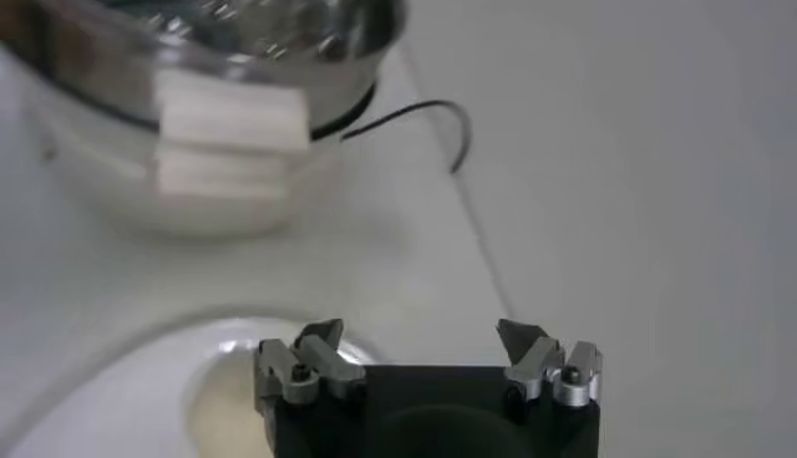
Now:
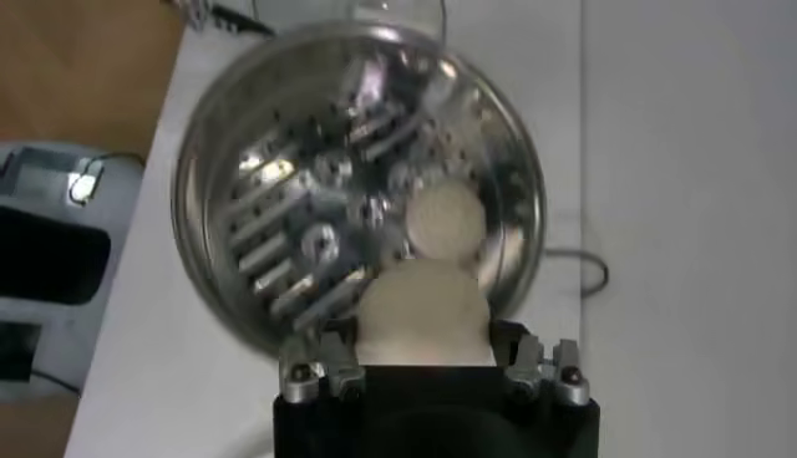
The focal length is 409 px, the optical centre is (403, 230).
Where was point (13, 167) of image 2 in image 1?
out of view
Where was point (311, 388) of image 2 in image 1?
on the gripper
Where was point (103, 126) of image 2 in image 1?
out of view
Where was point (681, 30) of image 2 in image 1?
out of view
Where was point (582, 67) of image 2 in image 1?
out of view
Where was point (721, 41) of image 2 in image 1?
out of view
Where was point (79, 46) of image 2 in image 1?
out of view
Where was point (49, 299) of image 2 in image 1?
out of view
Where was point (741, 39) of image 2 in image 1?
out of view
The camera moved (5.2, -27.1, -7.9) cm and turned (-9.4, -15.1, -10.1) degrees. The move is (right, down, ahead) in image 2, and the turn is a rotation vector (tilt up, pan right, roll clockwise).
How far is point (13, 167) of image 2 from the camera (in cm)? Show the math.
Match in image 1: out of view, so can't triangulate
Depth by eye ≈ 95.6 cm
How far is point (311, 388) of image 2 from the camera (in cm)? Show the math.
Match in image 1: it moves with the camera, so can't triangulate
Depth by eye ≈ 14.3 cm
